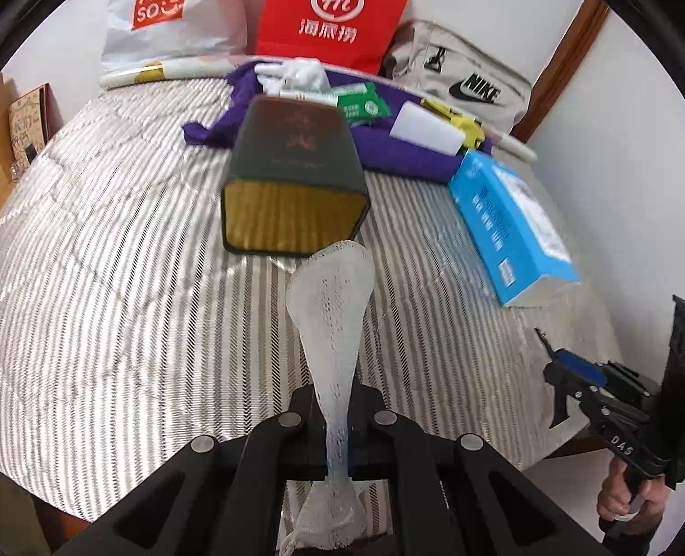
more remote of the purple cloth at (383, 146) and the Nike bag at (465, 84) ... the Nike bag
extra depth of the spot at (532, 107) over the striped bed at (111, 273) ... 41 cm
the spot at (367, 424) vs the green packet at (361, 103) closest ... the spot at (367, 424)
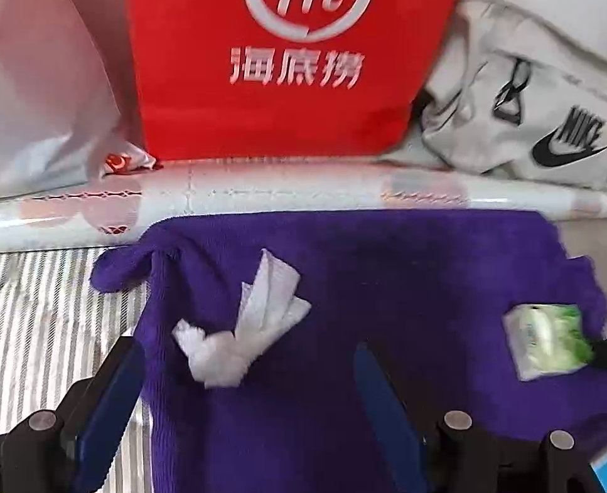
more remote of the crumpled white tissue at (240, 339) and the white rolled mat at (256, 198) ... the white rolled mat
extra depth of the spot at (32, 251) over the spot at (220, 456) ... 5 cm
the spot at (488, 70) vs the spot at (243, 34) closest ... the spot at (243, 34)
